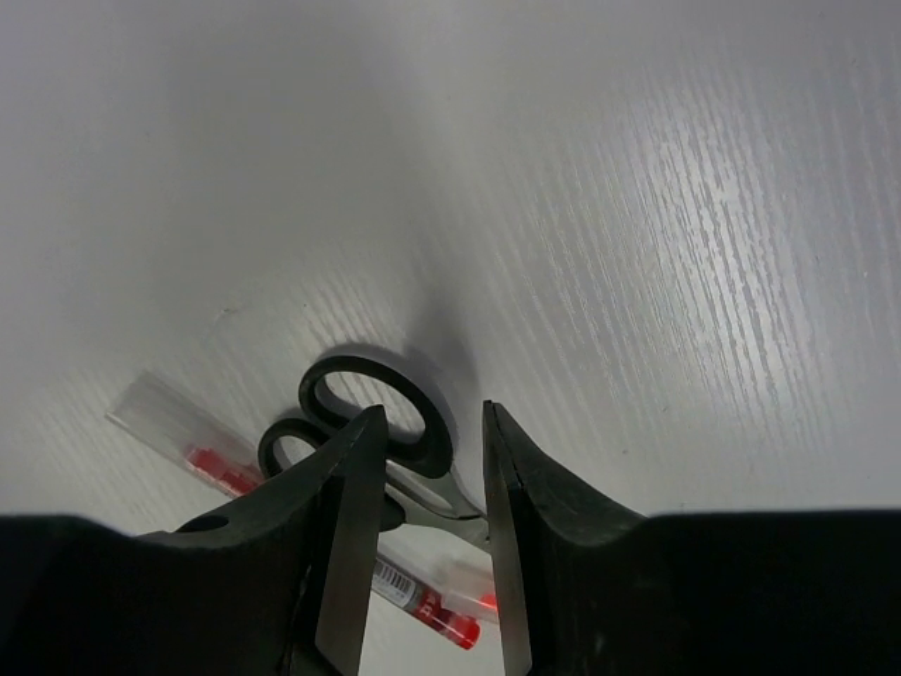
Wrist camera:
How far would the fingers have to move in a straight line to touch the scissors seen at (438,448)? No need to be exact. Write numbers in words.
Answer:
two centimetres
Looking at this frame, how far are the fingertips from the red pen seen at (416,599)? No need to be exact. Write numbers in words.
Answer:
eight centimetres
